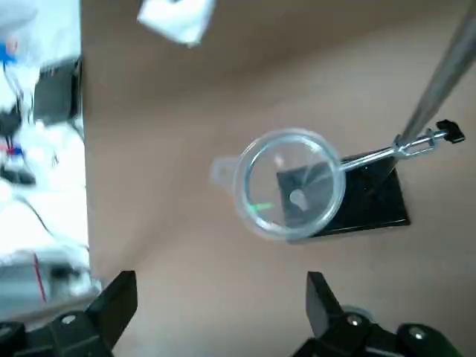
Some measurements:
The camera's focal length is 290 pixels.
[INFO] fingers-to-metal rod @ 458,59 vertical offset, gripper frame (centimetres): up: 10.2
[INFO] the metal rod @ 458,59 offset left or right of the gripper (centimetres): right: 8.9
